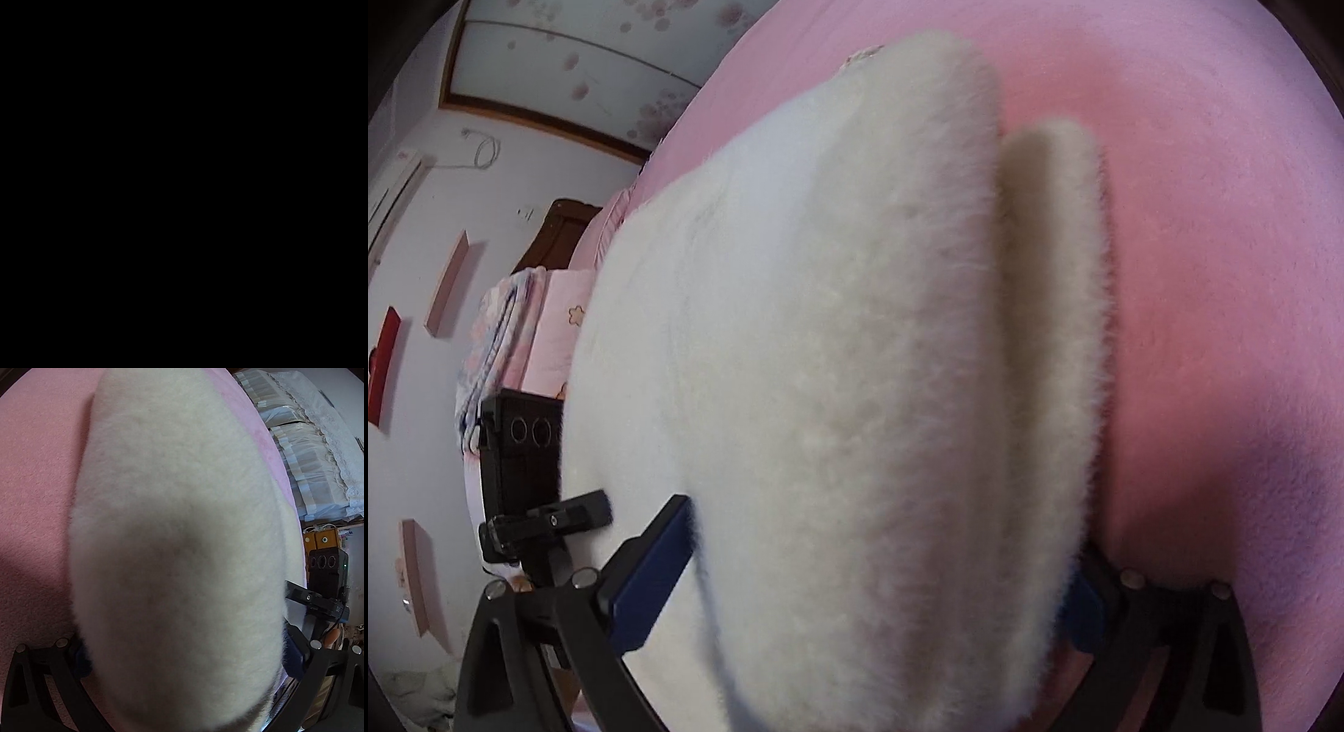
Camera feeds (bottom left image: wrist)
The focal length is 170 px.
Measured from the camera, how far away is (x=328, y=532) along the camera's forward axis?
0.832 m

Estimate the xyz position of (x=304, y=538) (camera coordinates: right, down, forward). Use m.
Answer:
(0.835, -0.089, 0.967)

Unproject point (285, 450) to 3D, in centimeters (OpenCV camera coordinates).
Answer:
(66.8, -66.8, 84.5)

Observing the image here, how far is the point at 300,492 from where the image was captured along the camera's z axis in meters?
0.862

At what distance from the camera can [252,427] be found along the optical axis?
324 millimetres

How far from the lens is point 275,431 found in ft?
2.752

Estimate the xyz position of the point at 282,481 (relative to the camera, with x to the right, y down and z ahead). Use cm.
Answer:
(27.1, -19.1, 38.5)

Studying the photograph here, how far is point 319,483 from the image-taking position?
755 mm

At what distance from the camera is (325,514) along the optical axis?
0.819 metres

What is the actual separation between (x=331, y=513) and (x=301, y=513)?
0.241 m

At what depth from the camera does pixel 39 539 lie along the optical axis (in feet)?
0.219

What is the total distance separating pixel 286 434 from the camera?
2.646 feet

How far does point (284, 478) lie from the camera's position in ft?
1.343
